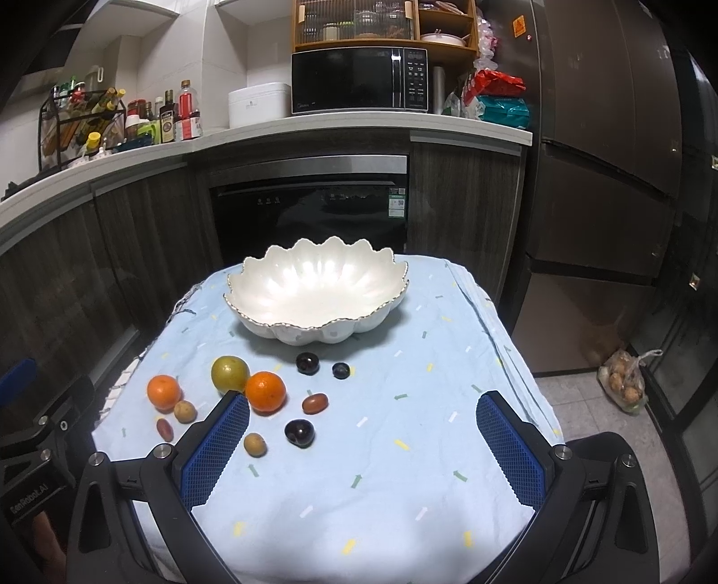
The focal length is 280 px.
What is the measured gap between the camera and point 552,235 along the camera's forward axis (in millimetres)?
589

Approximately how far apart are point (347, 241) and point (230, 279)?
42.9cm

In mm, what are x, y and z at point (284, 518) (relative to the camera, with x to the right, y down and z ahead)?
(-65, 173, 174)

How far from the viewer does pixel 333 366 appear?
1.052ft

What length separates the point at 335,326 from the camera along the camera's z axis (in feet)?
0.996

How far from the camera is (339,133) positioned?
1.936ft

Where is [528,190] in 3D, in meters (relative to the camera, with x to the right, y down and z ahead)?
(0.447, -0.321, 0.599)

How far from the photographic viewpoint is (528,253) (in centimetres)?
65.2

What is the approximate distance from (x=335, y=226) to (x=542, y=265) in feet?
1.920

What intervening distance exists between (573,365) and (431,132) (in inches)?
37.35

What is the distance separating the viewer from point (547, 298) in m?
0.673

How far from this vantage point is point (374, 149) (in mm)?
610

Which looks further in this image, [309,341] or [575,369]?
[575,369]

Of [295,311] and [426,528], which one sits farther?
[295,311]

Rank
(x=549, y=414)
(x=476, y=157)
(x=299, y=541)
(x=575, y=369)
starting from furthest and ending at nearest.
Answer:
(x=575, y=369) → (x=476, y=157) → (x=549, y=414) → (x=299, y=541)

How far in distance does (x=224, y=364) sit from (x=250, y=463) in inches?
4.47

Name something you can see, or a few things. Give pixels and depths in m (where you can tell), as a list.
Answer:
- tall fridge (605, 179)
- green round fruit (230, 373): 0.270 m
- white scalloped bowl (313, 292): 0.469 m
- blue-clothed table (404, 449): 0.234 m

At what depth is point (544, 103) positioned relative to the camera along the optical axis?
1.405 feet
